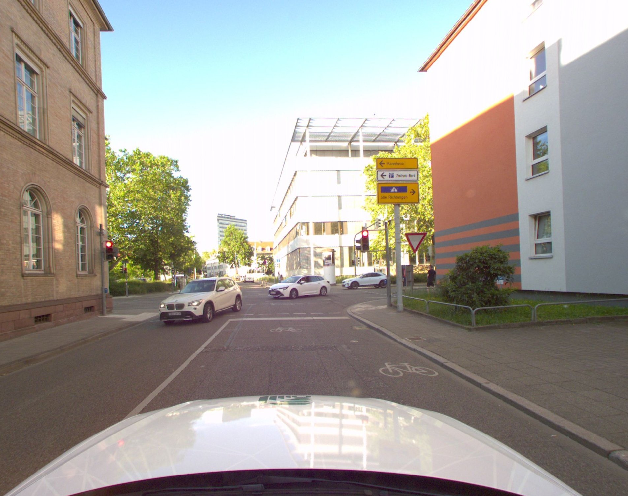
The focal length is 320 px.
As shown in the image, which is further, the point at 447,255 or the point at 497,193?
the point at 447,255

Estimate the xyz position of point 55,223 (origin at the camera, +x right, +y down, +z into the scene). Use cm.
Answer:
(-899, -86, 1032)

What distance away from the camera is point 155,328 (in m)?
9.89

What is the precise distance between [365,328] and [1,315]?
9.78 meters

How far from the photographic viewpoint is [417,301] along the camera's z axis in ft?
40.0

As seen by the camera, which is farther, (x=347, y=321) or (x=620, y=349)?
(x=347, y=321)

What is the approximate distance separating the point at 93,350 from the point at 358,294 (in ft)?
55.9

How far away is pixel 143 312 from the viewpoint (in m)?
14.4

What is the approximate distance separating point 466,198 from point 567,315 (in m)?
8.22

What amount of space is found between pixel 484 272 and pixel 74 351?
10.7 meters

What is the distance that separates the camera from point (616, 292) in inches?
381

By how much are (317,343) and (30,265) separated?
933cm

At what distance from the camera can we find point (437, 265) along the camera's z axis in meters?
17.8

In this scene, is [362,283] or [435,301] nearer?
[435,301]

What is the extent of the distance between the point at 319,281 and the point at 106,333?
1386cm

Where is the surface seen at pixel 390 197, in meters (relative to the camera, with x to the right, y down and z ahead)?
(2.58, -1.68, 11.66)

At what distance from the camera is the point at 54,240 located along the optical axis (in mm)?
10168

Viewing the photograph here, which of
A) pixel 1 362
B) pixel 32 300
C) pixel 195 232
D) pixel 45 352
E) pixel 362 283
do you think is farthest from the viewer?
pixel 195 232

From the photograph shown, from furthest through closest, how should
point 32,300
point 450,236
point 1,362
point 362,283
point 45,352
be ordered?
point 362,283 → point 450,236 → point 32,300 → point 45,352 → point 1,362

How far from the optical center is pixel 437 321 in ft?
30.5

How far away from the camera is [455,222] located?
16.3 m

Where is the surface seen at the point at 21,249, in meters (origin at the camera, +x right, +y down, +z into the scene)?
(-8.53, 0.03, 8.52)

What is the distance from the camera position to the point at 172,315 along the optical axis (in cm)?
1051
